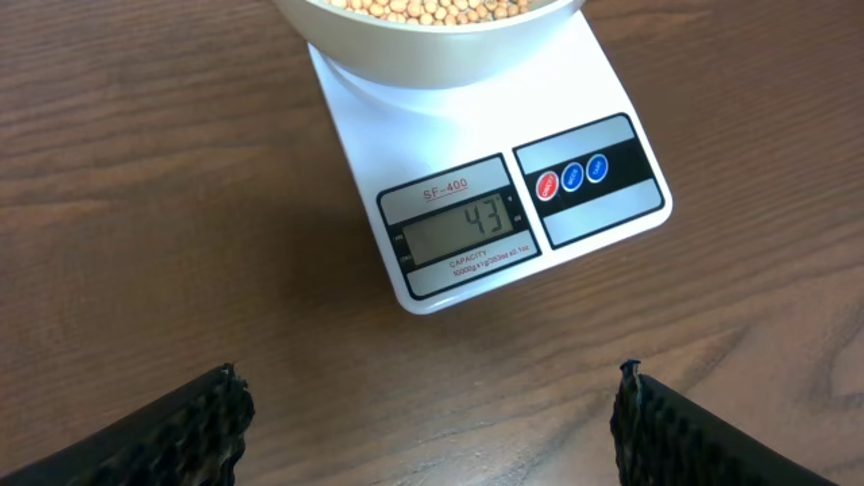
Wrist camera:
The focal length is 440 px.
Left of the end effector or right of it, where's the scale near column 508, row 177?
right
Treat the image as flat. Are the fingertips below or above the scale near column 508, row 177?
below
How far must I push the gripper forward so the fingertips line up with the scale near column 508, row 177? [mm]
about 143 mm
